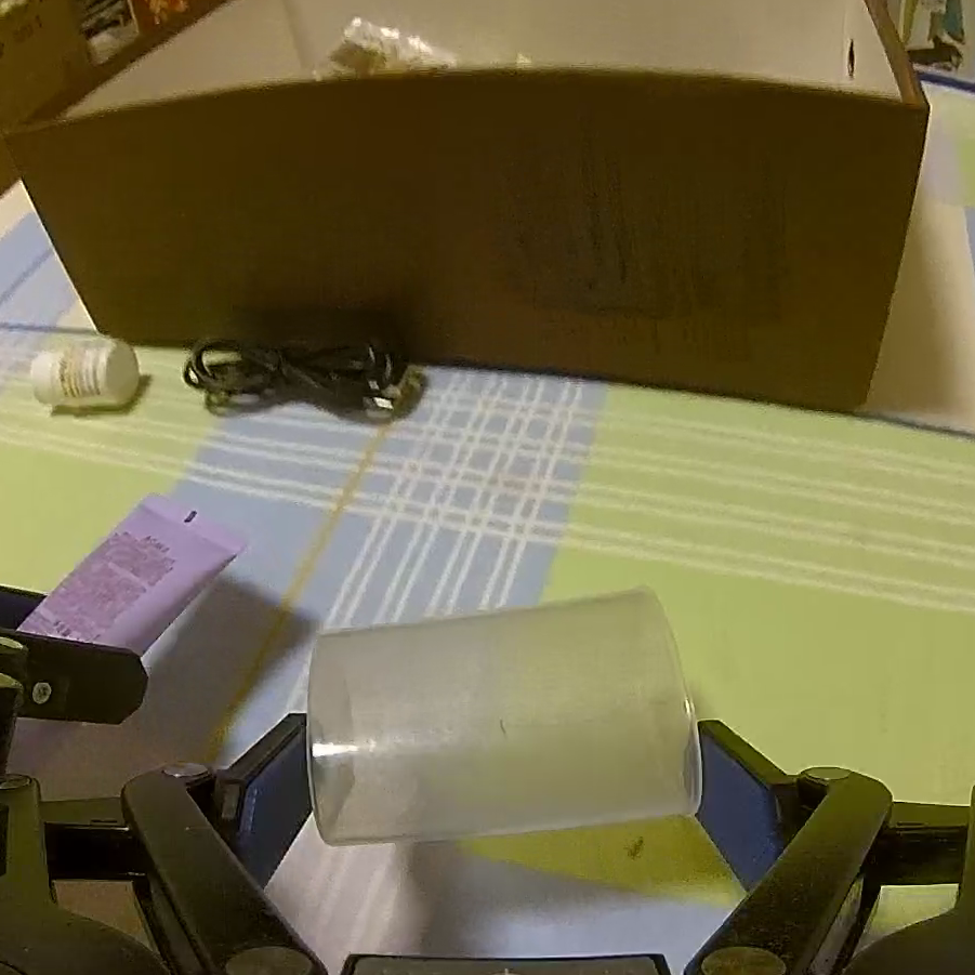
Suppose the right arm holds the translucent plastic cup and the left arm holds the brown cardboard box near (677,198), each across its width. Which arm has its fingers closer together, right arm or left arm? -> right arm
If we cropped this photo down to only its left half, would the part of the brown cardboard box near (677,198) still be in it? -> no
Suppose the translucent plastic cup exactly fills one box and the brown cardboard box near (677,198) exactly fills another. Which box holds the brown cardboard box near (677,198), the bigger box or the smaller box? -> the bigger box
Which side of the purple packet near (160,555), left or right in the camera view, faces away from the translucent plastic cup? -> left
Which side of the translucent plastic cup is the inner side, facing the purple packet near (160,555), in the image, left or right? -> left
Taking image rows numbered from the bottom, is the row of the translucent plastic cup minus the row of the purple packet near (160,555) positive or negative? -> negative
